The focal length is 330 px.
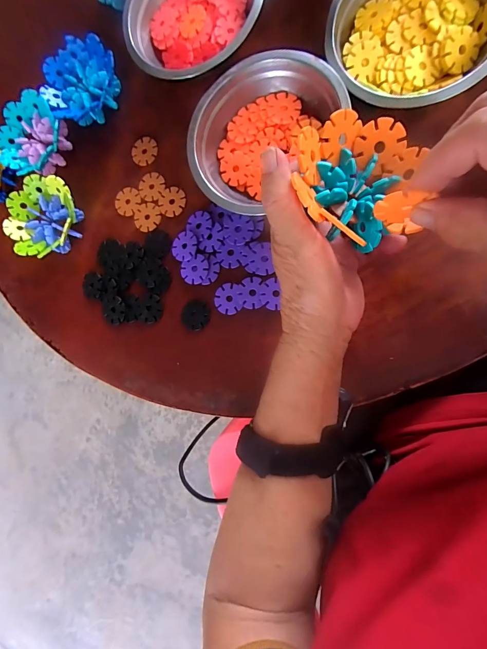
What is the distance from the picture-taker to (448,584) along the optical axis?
0.502 feet

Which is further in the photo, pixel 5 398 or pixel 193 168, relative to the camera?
pixel 5 398

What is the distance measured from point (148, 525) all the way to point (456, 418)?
911 millimetres

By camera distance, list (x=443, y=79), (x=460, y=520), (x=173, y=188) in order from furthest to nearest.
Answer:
(x=173, y=188)
(x=443, y=79)
(x=460, y=520)

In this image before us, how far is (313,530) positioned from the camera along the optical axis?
221 millimetres

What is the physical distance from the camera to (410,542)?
175 mm

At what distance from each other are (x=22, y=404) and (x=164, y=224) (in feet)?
3.259

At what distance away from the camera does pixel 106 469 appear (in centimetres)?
97.5

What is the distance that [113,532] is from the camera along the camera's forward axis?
978mm

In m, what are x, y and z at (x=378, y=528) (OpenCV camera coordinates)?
(0.080, 0.121, 0.194)

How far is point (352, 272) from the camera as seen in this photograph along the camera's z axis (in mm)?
239

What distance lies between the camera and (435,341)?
0.289m

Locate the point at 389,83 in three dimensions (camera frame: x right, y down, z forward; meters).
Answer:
(0.128, -0.211, 0.288)

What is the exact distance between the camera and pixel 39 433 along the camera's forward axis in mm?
1044

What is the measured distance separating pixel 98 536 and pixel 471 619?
3.657 feet

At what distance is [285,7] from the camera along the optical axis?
344 mm

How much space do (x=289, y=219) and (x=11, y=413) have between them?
48.29 inches

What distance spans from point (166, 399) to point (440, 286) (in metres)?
0.288

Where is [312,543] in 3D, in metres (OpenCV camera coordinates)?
(0.046, 0.147, 0.220)

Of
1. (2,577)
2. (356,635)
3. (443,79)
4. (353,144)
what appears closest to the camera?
(356,635)

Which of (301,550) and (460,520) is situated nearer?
(460,520)

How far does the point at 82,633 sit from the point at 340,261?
128.7 cm

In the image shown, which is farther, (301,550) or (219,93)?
(219,93)
